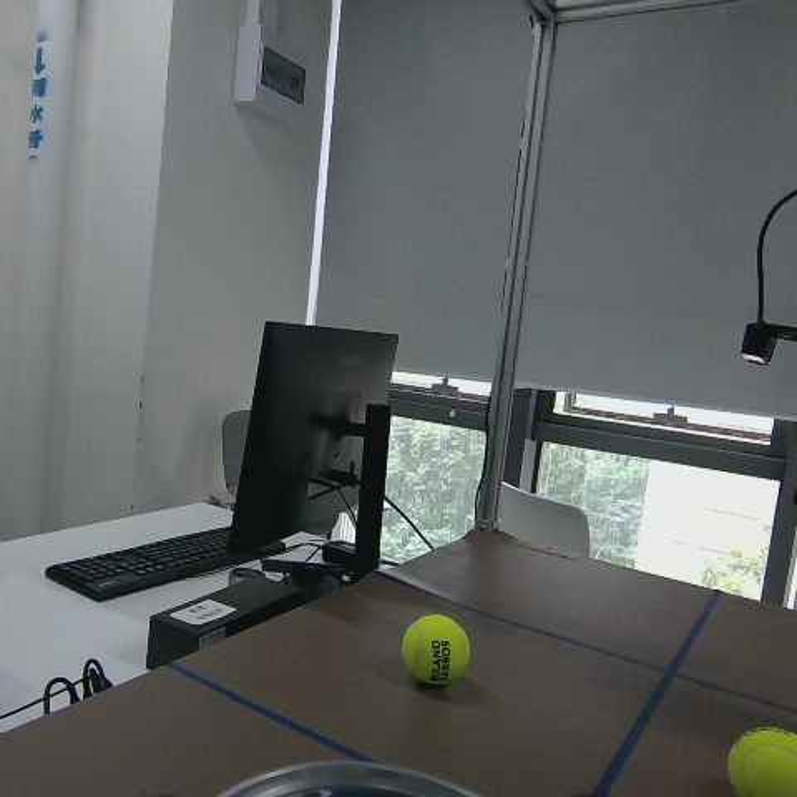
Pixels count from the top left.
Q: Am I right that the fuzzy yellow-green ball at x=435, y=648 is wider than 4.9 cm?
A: yes
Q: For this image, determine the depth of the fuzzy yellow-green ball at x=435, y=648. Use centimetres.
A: ~76.8 cm
